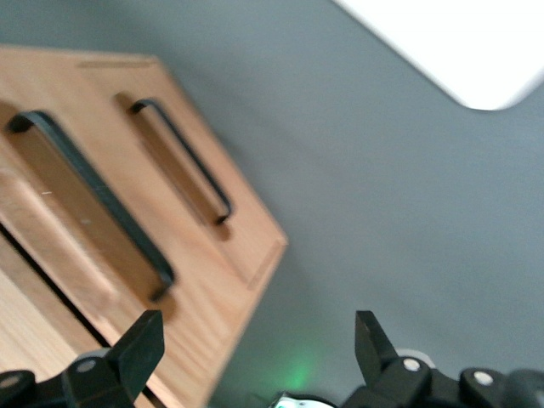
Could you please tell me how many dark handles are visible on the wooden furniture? There are two dark handles visible.
how to center the jaws on the point at (64, 230)? left or right, up or down, how much
In cm, please. Round it. Format: JSON Positive means right and up. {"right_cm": -14, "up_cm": 2}
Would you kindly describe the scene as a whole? A light wooden cabinet with dark bar handles appears tilted on the left, in front of a plain grey background. Black gripper parts reach in from the bottom edge, with a faint green glow between them. A bright white shape with a rounded corner fills the upper right.
I'd like the distance from the camera to the point at (64, 230). In cm, please. Round it. Format: JSON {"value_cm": 23}
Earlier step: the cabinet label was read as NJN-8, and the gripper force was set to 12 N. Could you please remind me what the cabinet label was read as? The cabinet label was read as NJN-8.
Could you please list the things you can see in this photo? I can see a light wooden cabinet with dark handles, black gripper parts, a grey surface, a bright white shape in a corner and a faint green glow.
